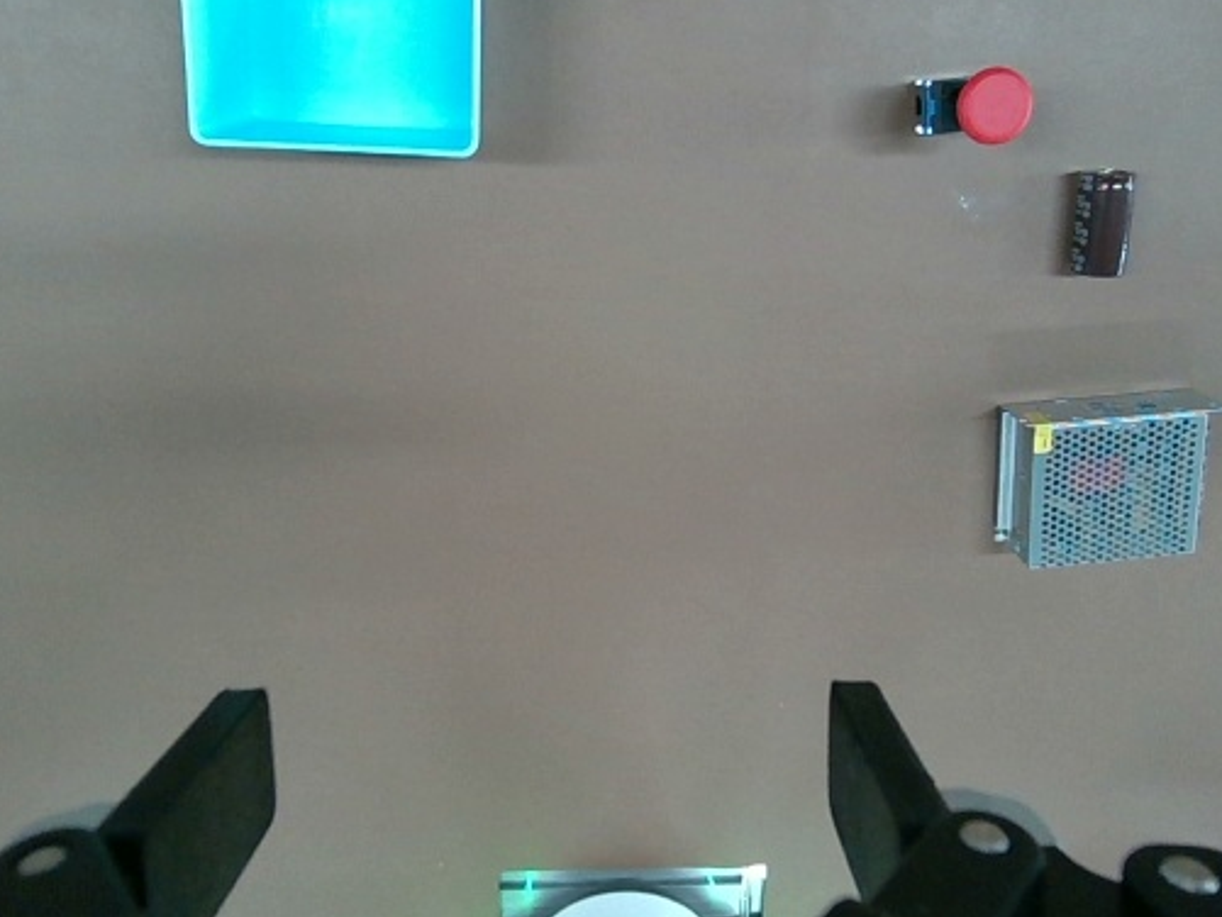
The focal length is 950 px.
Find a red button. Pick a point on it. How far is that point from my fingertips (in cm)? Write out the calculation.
Where the fingertips would meet: pixel (555, 707), depth ≈ 16.4 cm
Red button: pixel (993, 106), depth ≈ 48.1 cm
Ahead = object depth - fingertip depth = 48.1 - 16.4 = 31.7 cm
Right of the fingertips ≈ 20.4 cm
Down from the fingertips ≈ -18.7 cm
Straight-line distance = sqrt(ahead^2 + right^2 + down^2) = sqrt(31.7^2 + 20.4^2 + (-18.7)^2) = 42.1 cm
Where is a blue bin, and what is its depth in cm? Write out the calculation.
Pixel: (332, 32)
Opposite edges: (184, 28), (479, 42)
Size in pixels = sqrt((479 - 184)^2 + (42 - 28)^2) = 295 px
Physical size ≈ 15.3 cm
Distance = focal length * physical size / size in pixels = 950 * 15.3 / 295 = 49.3 cm
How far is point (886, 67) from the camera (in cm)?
54.8
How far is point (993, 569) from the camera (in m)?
0.643
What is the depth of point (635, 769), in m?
0.674
